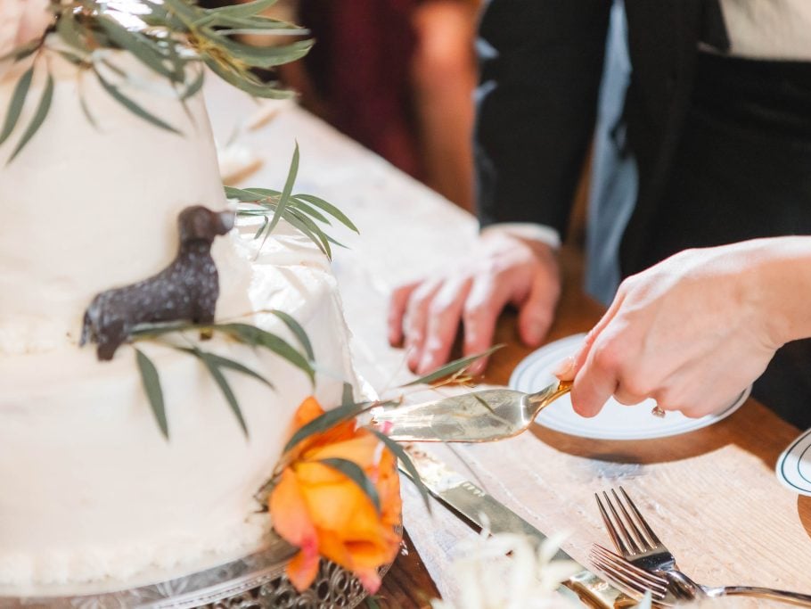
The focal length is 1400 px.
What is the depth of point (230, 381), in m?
0.786
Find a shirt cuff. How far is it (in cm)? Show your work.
Location: (528, 232)
Edge pixels: (484, 227), (561, 238)
Apparent size = sqrt((561 - 484)**2 + (238 - 227)**2) = 78 px
Actual size ~ 7.6 cm
Depth = focal length * actual size / apparent size = 1400 * 7.6 / 78 = 136.4 cm
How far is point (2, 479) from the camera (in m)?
0.786
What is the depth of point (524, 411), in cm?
95.4
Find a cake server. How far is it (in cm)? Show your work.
Location: (469, 416)
Edge pixels: (373, 422), (660, 408)
Apparent size = sqrt((660 - 373)**2 + (422 - 408)**2) = 287 px
Actual size ~ 19.5 cm
Depth = focal length * actual size / apparent size = 1400 * 19.5 / 287 = 95.1 cm
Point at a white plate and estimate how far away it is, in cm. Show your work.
Location: (610, 413)
Edge pixels: (511, 374), (728, 415)
Apparent size = sqrt((728 - 511)**2 + (415 - 374)**2) = 221 px
Actual size ~ 16.7 cm
Depth = focal length * actual size / apparent size = 1400 * 16.7 / 221 = 105.8 cm
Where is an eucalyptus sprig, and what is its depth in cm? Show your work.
Location: (219, 362)
Edge pixels: (139, 371), (310, 345)
Apparent size = sqrt((310 - 139)**2 + (371 - 345)**2) = 173 px
Actual size ~ 9.7 cm
Depth = focal length * actual size / apparent size = 1400 * 9.7 / 173 = 78.5 cm
